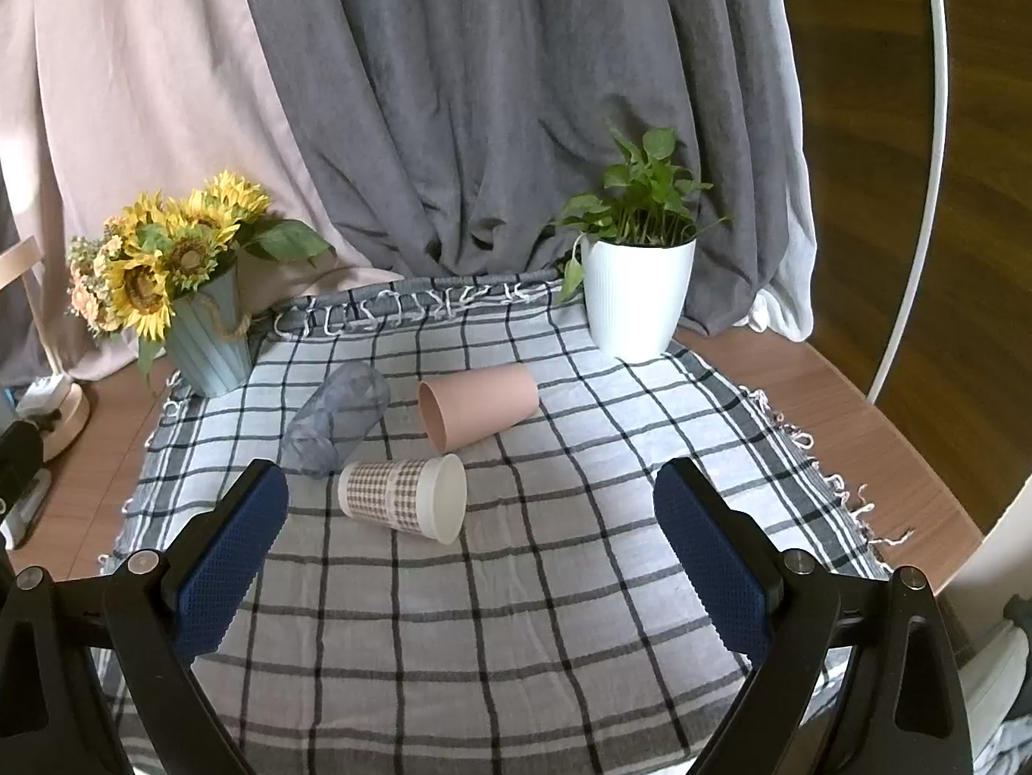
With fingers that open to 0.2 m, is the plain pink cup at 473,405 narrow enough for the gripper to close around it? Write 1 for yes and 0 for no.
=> 1
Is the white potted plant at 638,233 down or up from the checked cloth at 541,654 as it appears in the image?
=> up
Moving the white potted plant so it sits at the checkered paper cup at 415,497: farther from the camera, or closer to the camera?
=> closer
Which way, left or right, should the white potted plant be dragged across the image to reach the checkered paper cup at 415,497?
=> left
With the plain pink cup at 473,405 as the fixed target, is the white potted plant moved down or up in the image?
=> down
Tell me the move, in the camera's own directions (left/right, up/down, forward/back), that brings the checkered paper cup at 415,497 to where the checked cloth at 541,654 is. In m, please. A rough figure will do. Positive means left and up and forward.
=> -0.09, -0.10, -0.07
